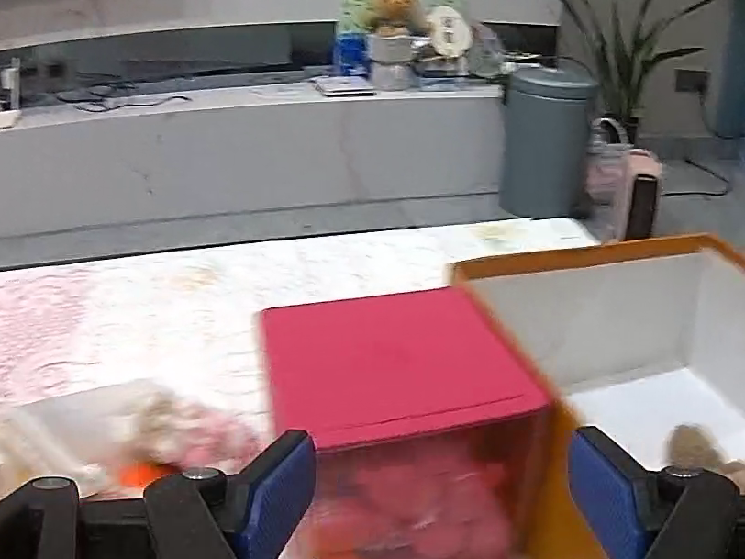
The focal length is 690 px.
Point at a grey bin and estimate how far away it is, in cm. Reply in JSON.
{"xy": [549, 103], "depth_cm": 168.2}
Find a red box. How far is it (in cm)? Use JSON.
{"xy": [421, 413], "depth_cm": 27.9}
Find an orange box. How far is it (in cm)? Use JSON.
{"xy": [646, 339], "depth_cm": 48.0}
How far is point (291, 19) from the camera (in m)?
1.807
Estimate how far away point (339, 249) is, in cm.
68.2
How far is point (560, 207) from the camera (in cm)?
183.2
